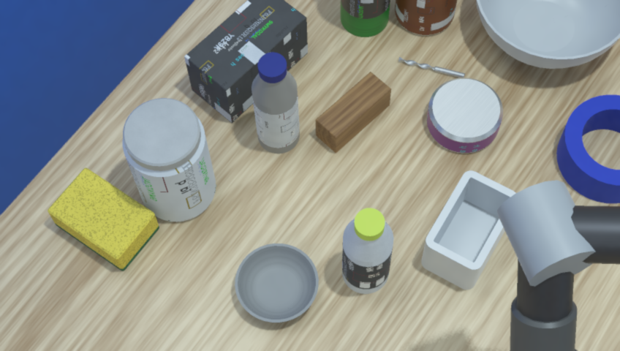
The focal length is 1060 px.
* **direct distance the block near (352, 112)–the surface at (286, 137):** 8.1 cm
* **the bin near (466, 230) camera distance:** 117.8 cm
* **est. distance the bin near (466, 230) to the sponge near (104, 219):** 39.9 cm
* **the sponge near (104, 219) camera distance:** 115.2 cm
* **distance from camera to the block near (352, 112):** 120.4 cm
* **the surface at (445, 43) observed depth:** 128.9 cm
